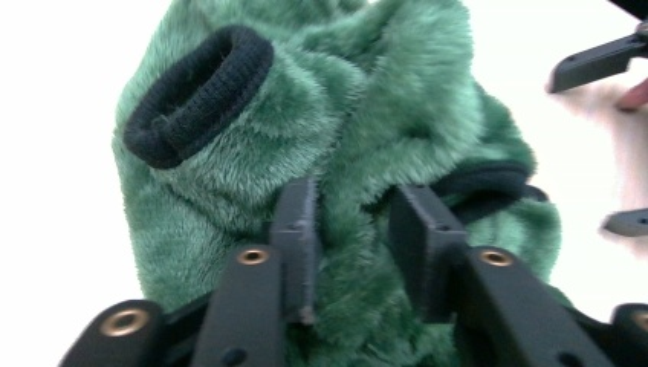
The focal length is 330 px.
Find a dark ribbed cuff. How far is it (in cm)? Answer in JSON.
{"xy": [196, 77], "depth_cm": 9.5}
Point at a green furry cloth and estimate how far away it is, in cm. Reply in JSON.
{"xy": [336, 95], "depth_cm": 9.7}
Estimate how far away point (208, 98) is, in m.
0.084
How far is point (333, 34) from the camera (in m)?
0.103
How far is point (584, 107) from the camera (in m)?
0.217
